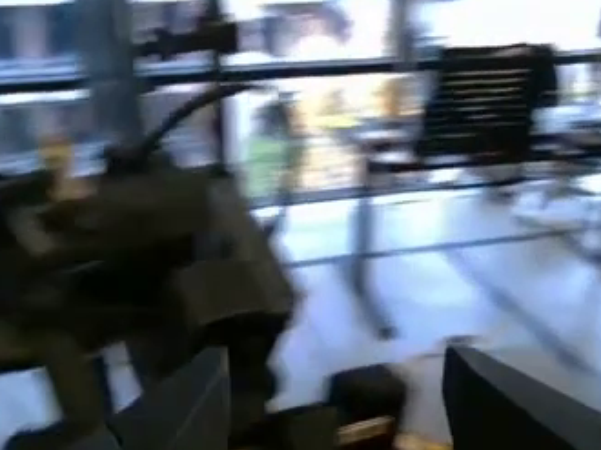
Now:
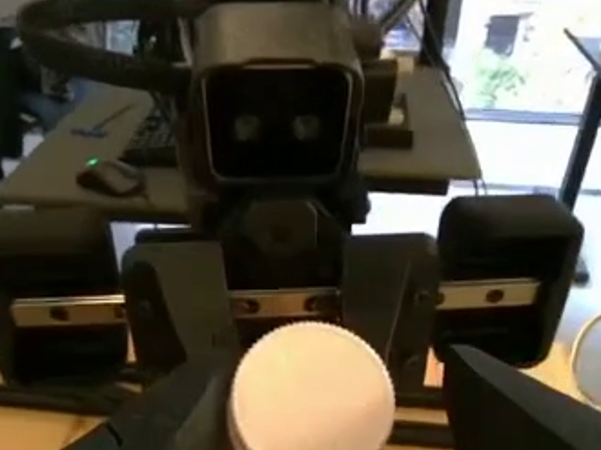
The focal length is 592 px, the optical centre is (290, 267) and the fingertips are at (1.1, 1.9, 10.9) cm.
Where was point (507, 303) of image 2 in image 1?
[373, 434]
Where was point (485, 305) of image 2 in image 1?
[361, 437]
